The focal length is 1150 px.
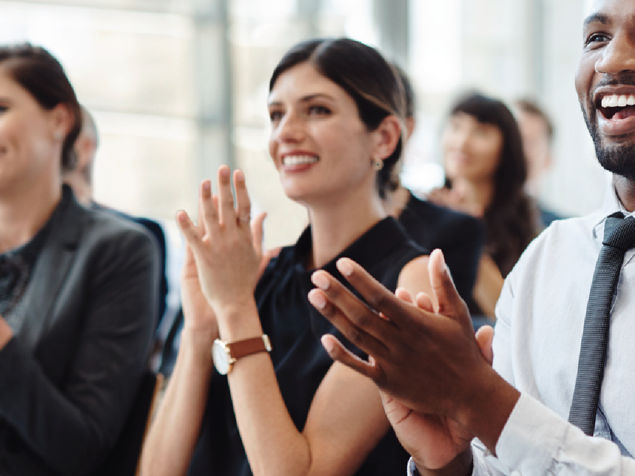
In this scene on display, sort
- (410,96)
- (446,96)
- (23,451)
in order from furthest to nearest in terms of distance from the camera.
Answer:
(446,96) → (410,96) → (23,451)

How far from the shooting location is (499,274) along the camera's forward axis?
12.3 feet

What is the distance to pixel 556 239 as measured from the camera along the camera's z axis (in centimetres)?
160

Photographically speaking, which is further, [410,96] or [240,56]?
[240,56]

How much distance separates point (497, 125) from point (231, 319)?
2.47 metres

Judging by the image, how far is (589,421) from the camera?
54.1 inches

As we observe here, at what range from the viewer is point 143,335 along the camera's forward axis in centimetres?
240

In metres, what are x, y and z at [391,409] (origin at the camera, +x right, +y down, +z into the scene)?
(0.09, 0.21, 1.41)

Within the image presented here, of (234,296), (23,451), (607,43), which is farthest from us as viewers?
(23,451)

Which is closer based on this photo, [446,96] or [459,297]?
[459,297]

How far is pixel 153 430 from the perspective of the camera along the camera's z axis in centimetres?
203

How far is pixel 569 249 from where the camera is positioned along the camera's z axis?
1.57 metres

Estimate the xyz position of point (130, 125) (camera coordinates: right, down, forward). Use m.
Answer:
(-1.16, -0.70, 7.13)

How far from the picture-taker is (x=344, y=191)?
6.55ft

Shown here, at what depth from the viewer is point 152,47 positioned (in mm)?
7220

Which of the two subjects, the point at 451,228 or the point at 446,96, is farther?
the point at 446,96

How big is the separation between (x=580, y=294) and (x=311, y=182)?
621 mm

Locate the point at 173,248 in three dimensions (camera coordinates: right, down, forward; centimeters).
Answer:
(-93, 7, 735)

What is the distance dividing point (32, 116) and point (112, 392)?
661 mm

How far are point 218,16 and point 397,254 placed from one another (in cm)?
574

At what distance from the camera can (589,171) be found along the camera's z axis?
7.56 meters

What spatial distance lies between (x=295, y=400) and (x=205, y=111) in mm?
5728

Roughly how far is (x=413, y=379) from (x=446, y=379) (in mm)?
35
